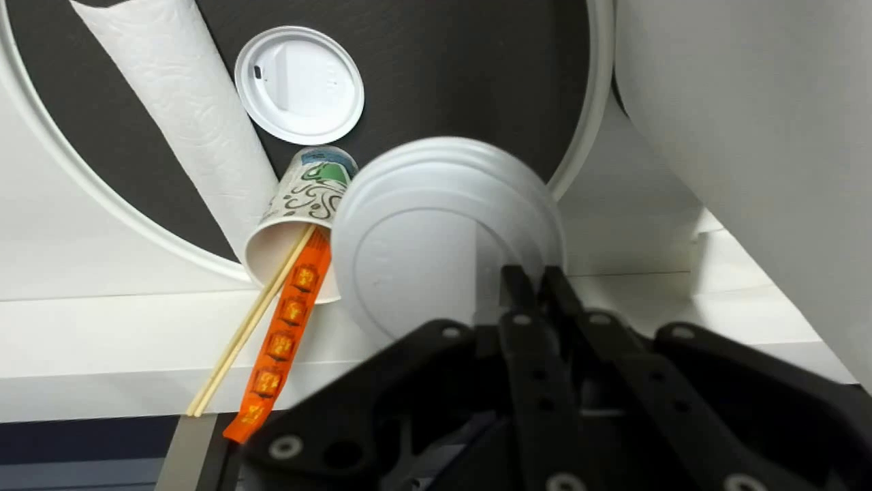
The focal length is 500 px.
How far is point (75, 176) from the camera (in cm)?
41.1
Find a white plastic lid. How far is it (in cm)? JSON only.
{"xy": [415, 253], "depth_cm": 17.7}
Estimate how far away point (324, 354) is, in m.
0.512
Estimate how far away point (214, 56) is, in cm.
35.2
